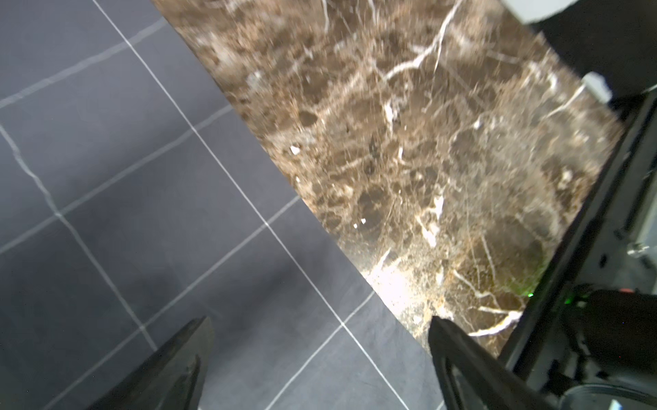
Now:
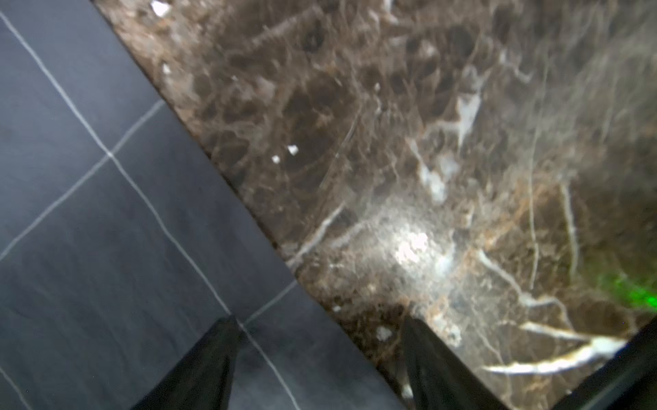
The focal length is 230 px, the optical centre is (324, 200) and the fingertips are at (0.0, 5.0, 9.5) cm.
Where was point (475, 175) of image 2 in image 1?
[446, 232]
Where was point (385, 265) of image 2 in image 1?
[413, 280]
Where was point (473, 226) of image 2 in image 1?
[449, 257]
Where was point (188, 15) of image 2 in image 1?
[309, 154]
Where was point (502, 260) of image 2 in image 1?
[464, 274]
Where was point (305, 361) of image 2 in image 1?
[381, 340]
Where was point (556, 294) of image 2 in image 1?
[489, 290]
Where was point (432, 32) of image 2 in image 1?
[419, 168]
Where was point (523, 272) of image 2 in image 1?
[474, 280]
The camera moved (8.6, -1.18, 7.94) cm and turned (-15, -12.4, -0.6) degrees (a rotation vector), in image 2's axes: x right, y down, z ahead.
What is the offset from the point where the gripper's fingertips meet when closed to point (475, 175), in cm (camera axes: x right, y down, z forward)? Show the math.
Match in image 1: (446, 232)
Lens distortion: small
With the camera's turn undone = (446, 232) rotated by (15, 12.4, 0.6) degrees = (519, 173)
Disparity in x = 519 - 475 = 44 px
Pixels from centre = 519 - 324 = 195 px
Depth = (focal length * move right - pixels from centre * move ahead) / disparity = (230 * 8.6 - 195 * 7.94) / 44 = (1978 - 1548.3) / 44 = 429.7 / 44 = 9.8 cm
Right of the camera = (x - centre x) * depth / focal length = (475 - 324) * 9.8 / 230 = 6.4 cm
Down from the camera = (y - centre y) * depth / focal length = (175 - 200) * 9.8 / 230 = -1.1 cm
Offset = (right, down, depth) - fingertips = (6.4, -1.1, 9.8) - (0.0, 5.0, 9.5) = (6.4, -6.1, 0.3) cm
Between the fingers? no
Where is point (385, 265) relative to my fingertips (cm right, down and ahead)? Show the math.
Match in image 1: (413, 280)
Lens distortion: small
With the camera's turn undone = (413, 280) rotated by (15, 12.4, 0.6) degrees = (469, 223)
Disparity in x = 469 - 385 = 84 px
Pixels from centre = 469 - 324 = 145 px
Depth = (focal length * move right - pixels from centre * move ahead) / disparity = (230 * 8.6 - 145 * 7.94) / 84 = (1978 - 1151.3) / 84 = 826.7 / 84 = 9.8 cm
Right of the camera: about 2.6 cm
Down from the camera: about 2.6 cm
Offset = (right, down, depth) - fingertips = (2.6, 2.6, 9.8) - (0.0, 5.0, 9.5) = (2.6, -2.4, 0.3) cm
Between the fingers? no
